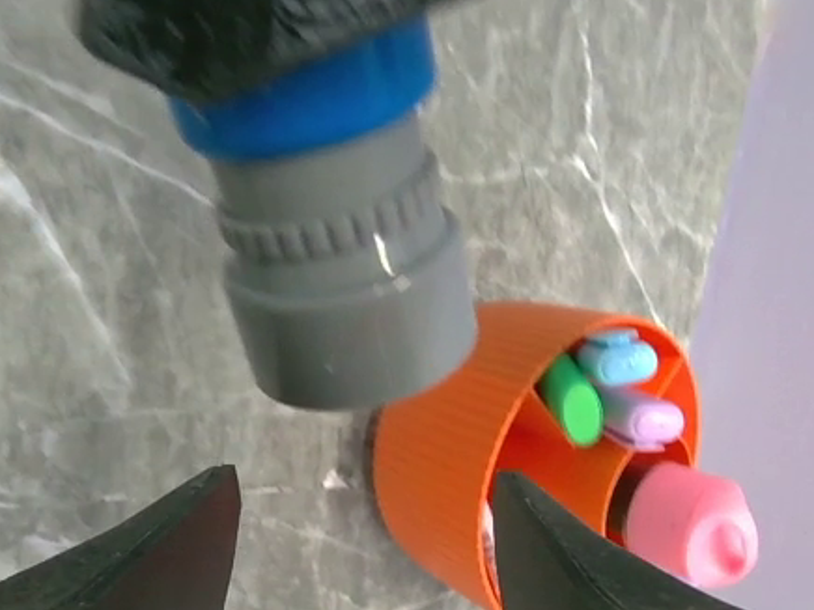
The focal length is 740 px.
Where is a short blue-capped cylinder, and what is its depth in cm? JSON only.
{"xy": [363, 88], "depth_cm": 6.6}
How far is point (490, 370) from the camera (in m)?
0.300
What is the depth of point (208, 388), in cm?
30.7
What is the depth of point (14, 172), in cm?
24.7
